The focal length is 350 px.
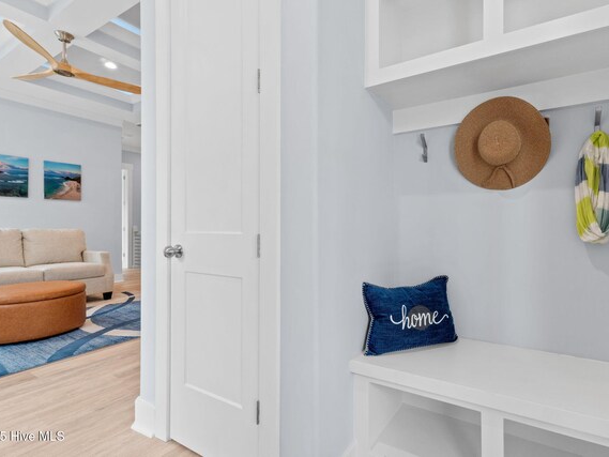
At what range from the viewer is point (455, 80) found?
143cm

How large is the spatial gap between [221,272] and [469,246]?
1.13 m

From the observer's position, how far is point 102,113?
553 centimetres

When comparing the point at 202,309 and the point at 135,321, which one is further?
the point at 135,321

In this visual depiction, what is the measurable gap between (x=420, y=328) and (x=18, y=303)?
3182 mm

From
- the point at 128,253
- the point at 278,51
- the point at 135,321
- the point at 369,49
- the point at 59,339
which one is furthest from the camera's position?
the point at 128,253

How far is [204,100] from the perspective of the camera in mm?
1498

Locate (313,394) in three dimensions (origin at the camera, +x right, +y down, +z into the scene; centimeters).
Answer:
(3, 56, 118)

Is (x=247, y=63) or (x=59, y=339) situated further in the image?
(x=59, y=339)

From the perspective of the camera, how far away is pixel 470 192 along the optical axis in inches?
63.4

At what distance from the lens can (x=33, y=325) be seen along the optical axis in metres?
2.94

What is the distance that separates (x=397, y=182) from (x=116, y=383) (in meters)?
2.10

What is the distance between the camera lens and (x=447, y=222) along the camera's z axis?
167cm

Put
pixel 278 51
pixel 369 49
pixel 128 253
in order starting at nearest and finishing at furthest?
pixel 278 51 → pixel 369 49 → pixel 128 253

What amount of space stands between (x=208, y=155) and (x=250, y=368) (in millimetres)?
888

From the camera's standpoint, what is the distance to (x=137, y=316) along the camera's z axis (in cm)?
379

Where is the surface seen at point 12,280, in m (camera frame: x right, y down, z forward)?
(-3.16, 0.57, 3.80)

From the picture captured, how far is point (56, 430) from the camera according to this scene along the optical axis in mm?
1706

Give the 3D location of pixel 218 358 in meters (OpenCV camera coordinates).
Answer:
(-0.36, 0.54, 1.45)

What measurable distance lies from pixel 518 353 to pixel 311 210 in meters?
1.05

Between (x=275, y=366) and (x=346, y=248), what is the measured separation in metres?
0.51

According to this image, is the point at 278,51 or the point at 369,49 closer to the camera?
the point at 278,51

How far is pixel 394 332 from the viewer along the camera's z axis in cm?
142
